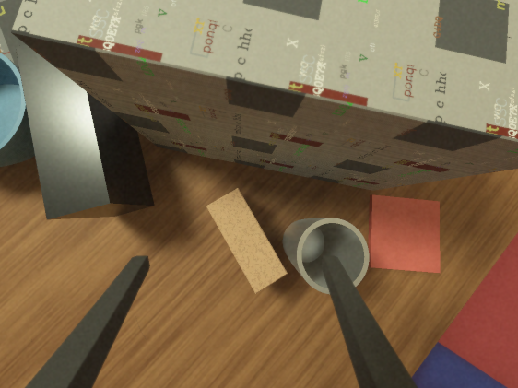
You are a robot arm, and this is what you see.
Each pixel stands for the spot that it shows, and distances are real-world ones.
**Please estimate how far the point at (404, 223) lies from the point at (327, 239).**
8.9 centimeters

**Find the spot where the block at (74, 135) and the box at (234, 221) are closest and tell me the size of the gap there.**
6.1 centimeters

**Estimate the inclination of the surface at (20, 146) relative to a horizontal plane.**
79 degrees

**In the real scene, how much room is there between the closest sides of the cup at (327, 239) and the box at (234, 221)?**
0.8 centimeters

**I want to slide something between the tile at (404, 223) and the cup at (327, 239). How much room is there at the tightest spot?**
4.6 centimeters

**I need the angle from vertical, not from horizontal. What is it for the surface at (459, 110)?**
90 degrees

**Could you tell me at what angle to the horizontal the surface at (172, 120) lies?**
90 degrees

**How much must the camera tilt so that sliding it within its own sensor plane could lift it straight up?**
84 degrees

